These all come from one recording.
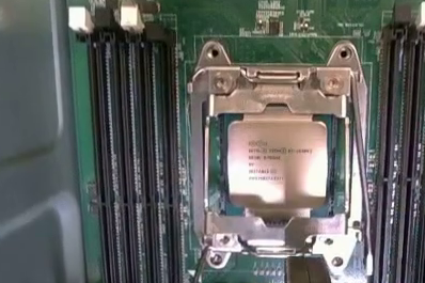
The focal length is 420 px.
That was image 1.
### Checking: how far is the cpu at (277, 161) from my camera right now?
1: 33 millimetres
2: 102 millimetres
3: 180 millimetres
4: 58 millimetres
3

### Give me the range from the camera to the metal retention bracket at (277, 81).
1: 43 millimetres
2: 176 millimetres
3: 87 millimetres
2

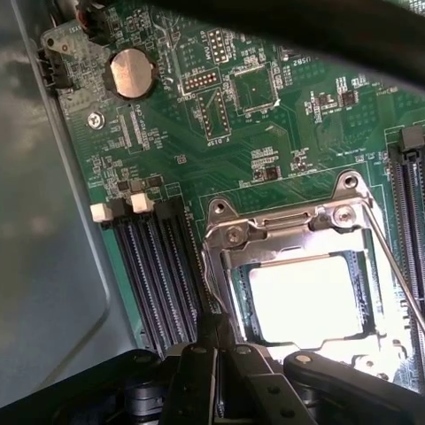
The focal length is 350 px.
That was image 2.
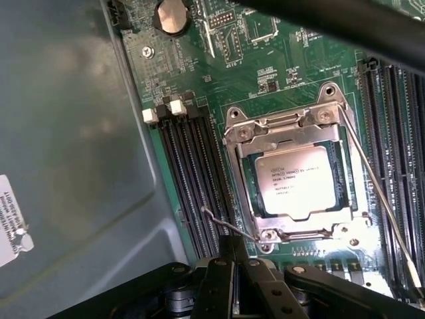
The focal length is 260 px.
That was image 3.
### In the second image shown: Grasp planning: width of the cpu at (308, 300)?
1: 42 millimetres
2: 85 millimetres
1

